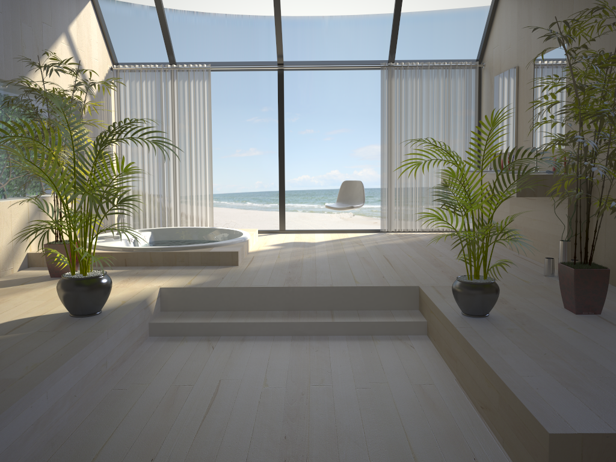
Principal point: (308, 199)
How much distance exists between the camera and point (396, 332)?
138 inches

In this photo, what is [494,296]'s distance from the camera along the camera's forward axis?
9.54 feet

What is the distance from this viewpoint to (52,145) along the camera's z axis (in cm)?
294

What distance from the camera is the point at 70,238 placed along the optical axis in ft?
9.99

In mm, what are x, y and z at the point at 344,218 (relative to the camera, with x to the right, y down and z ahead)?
(1182, 607, 17010)

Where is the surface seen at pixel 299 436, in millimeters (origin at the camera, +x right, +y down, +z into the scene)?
(-36, 983, 2205)

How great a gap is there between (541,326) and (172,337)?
2243mm

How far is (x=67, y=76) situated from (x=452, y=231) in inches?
187

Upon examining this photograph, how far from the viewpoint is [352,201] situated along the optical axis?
6.38 metres

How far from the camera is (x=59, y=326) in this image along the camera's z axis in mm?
2860

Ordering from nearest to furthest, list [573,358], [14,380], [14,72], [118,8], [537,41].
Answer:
[14,380], [573,358], [14,72], [537,41], [118,8]

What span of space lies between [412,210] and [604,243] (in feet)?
9.50

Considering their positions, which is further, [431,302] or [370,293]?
[370,293]

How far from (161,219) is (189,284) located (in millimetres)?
2993

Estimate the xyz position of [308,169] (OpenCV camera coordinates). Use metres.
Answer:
(0.03, -0.95, 16.96)

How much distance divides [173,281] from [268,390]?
5.22ft

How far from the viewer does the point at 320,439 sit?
2179 mm

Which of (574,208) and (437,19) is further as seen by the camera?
(437,19)

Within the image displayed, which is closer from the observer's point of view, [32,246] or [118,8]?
[32,246]

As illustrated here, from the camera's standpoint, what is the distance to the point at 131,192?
6.66 meters

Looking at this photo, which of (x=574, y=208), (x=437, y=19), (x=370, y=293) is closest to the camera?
(x=370, y=293)

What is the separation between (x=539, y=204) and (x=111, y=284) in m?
3.53

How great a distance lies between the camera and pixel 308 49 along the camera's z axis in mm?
16724
